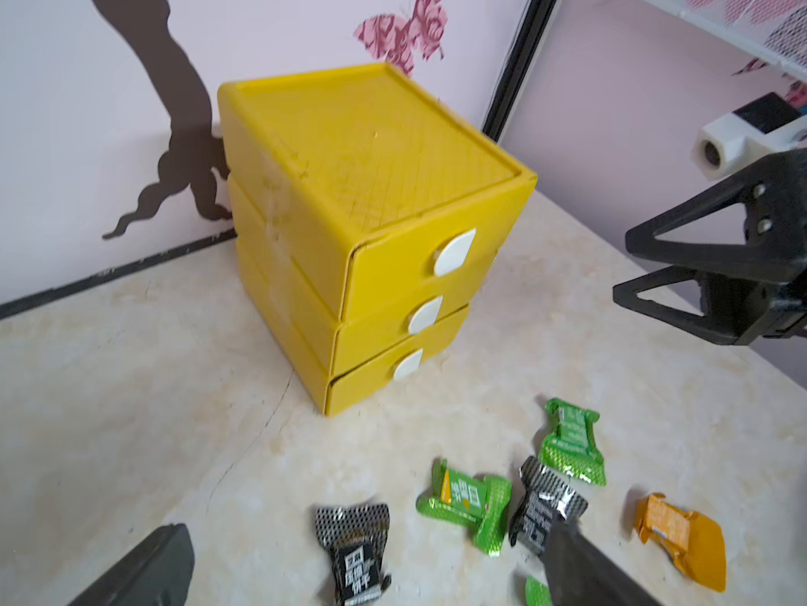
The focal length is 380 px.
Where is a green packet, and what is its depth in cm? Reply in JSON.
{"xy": [570, 452], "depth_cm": 41.1}
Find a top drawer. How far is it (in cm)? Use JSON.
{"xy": [390, 196], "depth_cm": 26.6}
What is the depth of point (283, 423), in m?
0.390
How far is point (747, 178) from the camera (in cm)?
22.1
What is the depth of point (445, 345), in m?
0.467
